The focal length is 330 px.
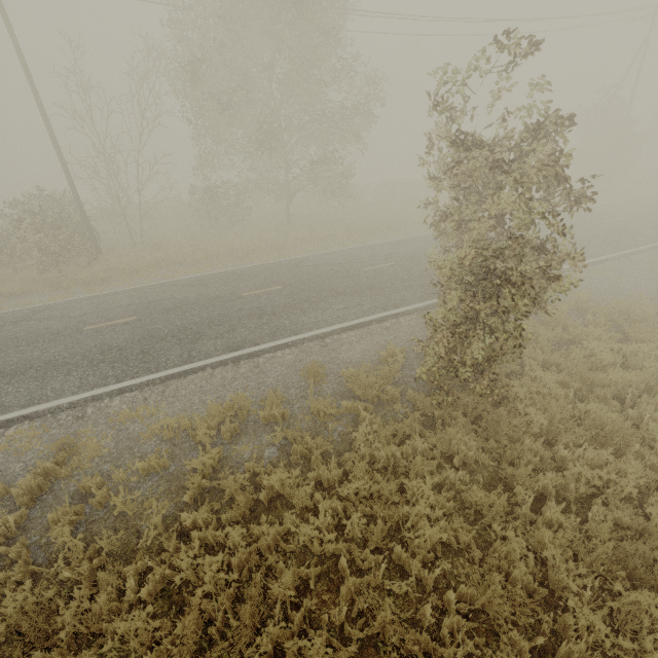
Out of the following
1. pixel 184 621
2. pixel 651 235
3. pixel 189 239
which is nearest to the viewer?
pixel 184 621

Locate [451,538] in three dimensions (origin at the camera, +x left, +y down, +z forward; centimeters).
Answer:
(-161, 275, 432)

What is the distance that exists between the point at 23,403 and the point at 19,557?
4025 millimetres

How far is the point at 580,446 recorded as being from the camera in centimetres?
613

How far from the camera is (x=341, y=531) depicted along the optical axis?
504 cm

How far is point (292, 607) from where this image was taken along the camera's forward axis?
13.9 feet

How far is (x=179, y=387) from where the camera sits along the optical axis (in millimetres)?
7980

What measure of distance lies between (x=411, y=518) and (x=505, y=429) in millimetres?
2559

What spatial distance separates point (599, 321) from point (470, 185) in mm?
5932

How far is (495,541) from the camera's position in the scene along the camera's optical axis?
4.80 metres

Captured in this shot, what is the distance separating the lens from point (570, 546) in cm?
457

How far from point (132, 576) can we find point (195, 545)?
0.97 meters

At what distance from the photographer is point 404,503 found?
16.9 ft

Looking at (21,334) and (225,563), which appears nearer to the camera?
(225,563)

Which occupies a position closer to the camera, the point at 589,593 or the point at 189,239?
the point at 589,593

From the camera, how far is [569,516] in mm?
4898

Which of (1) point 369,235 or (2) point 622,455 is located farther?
(1) point 369,235

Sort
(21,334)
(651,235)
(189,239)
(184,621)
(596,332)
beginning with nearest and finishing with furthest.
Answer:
(184,621) < (596,332) < (21,334) < (651,235) < (189,239)

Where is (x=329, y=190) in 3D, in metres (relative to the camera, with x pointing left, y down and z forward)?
(-0.03, -9.21, 21.92)

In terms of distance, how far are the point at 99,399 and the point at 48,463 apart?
2.12m

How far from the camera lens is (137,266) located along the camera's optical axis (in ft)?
50.7

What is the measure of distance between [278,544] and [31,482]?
14.7ft
